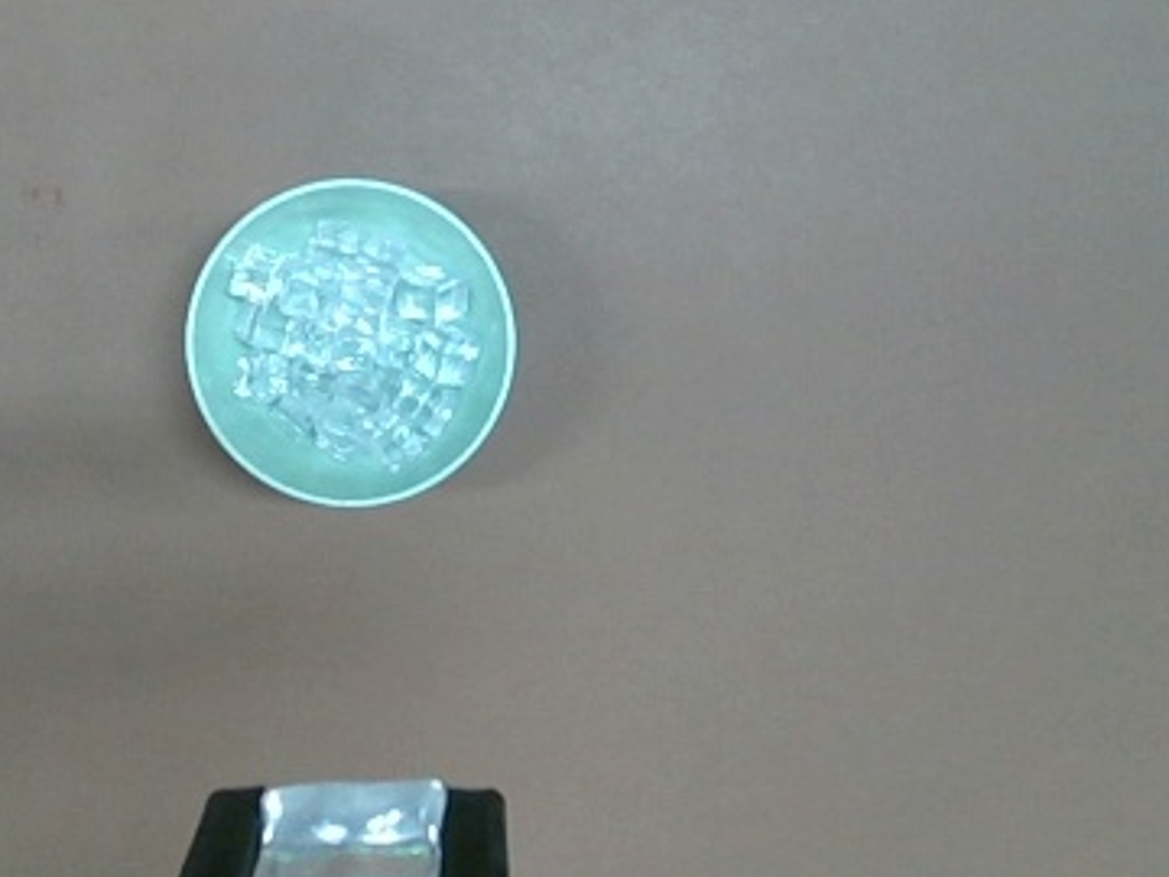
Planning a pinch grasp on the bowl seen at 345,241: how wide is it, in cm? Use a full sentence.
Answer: Side to side, the width of the bowl seen at 345,241 is about 13.7 centimeters.
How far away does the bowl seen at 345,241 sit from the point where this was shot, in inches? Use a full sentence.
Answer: The camera is separated from the bowl seen at 345,241 by 21.0 inches.
